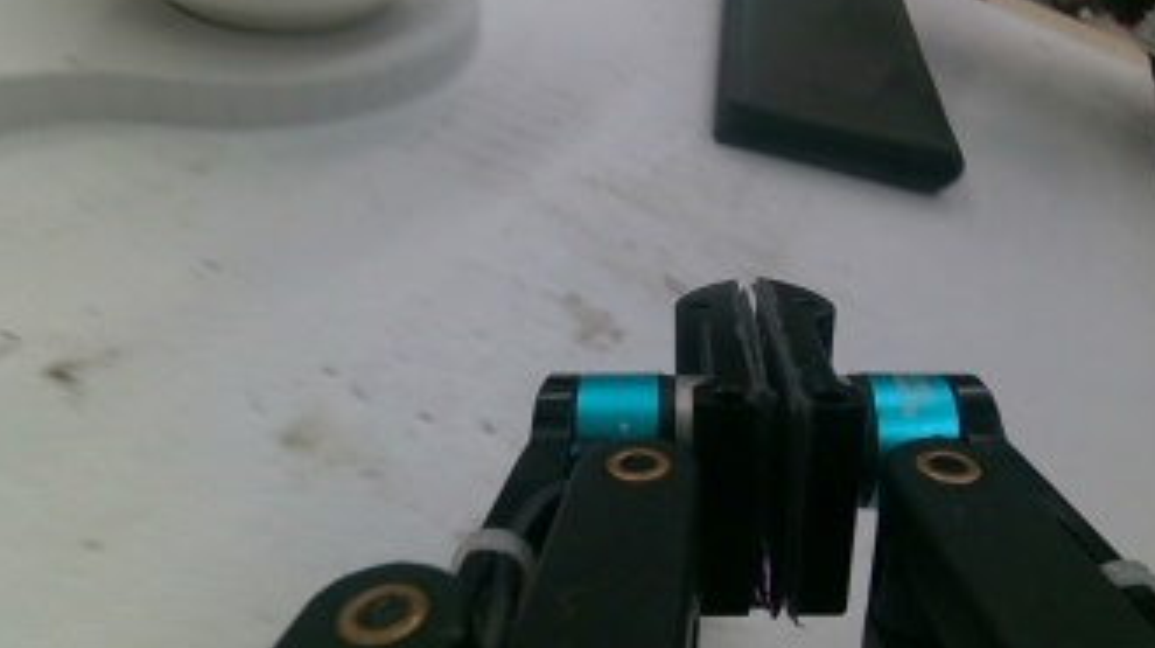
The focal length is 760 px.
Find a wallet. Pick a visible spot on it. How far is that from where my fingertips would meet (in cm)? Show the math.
Where the fingertips would meet: pixel (744, 390), depth ≈ 11.4 cm
Wallet: pixel (824, 89), depth ≈ 30.2 cm
Forward = object depth − fingertip depth = 30.2 − 11.4 = 18.8 cm
Right of the fingertips ≈ 4.8 cm
Down from the fingertips ≈ -10.7 cm
Total distance = √(forward² + right² + down²) = √(18.8² + 4.8² + (-10.7)²) = 22.2 cm
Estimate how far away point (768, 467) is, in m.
0.088
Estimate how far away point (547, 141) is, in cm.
26.3
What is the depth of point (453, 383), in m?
0.182
